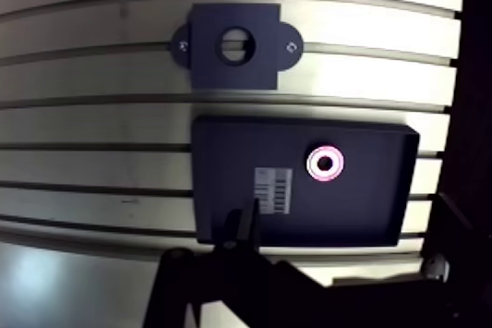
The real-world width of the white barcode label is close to 3.6 centimeters.
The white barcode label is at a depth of 34.8 centimeters.
